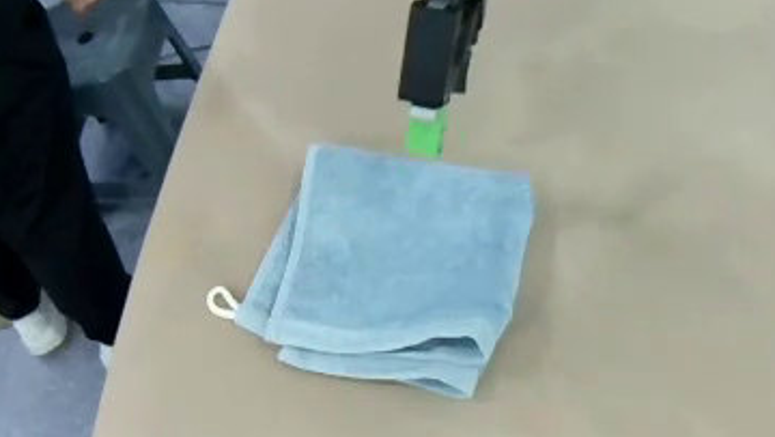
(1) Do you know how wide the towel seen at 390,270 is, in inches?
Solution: 7.7
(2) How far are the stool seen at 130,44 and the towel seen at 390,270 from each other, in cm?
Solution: 105.7
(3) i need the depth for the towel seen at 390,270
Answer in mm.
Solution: 576
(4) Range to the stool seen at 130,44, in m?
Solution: 1.319
